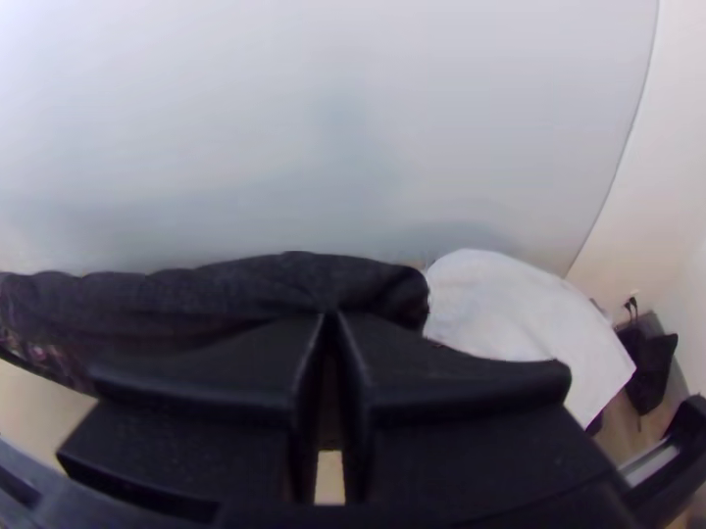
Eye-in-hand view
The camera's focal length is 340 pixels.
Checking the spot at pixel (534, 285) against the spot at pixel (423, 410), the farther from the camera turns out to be the spot at pixel (534, 285).
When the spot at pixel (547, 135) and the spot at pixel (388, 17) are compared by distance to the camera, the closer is the spot at pixel (388, 17).
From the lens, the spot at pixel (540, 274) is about 13.9 in away.
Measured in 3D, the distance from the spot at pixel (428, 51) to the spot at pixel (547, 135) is 10.1 in.
